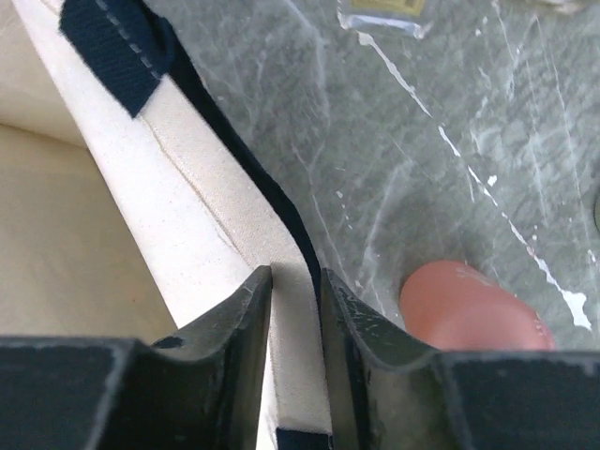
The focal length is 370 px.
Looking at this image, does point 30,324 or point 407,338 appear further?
point 30,324

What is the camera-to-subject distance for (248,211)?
138 millimetres

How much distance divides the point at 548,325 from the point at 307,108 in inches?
11.12

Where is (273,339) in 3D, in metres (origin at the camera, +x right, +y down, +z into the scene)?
(-0.010, 0.043, 0.140)

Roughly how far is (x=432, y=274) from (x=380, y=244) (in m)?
0.06

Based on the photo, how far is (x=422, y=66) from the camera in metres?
0.31

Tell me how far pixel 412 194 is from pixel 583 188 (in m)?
0.14

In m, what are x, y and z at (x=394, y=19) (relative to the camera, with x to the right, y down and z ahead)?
(0.080, -0.175, 0.305)

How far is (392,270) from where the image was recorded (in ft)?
1.08

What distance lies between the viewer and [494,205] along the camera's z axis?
31.1 centimetres

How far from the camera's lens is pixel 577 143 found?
29.6 cm

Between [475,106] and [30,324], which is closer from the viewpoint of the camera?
[30,324]

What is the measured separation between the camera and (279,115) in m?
0.33

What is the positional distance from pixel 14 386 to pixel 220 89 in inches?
13.32

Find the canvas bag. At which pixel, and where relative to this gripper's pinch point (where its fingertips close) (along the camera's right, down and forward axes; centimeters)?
(187, 197), offset (-4.4, -3.0, -1.0)

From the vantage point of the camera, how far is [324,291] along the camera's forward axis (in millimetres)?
123

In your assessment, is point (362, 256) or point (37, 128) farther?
point (362, 256)

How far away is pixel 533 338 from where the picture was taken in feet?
0.65
